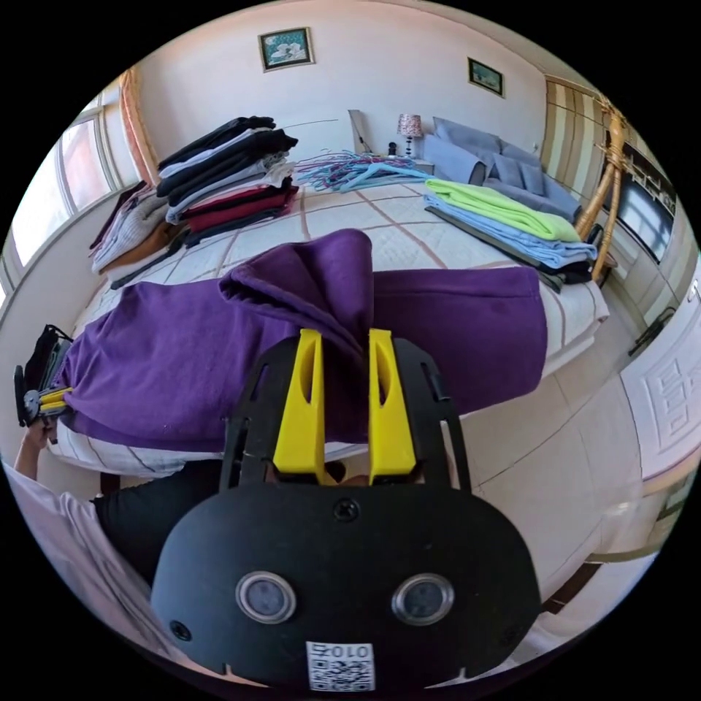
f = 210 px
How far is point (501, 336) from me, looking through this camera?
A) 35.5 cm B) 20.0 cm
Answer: B)
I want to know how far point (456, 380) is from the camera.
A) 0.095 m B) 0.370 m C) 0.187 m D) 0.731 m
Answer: C)
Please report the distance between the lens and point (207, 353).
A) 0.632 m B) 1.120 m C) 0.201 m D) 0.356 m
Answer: C)
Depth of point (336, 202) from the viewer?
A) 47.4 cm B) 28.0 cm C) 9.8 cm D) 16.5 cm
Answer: A)
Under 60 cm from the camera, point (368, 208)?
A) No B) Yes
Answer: B)
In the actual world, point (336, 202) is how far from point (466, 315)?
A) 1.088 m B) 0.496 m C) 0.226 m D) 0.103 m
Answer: B)
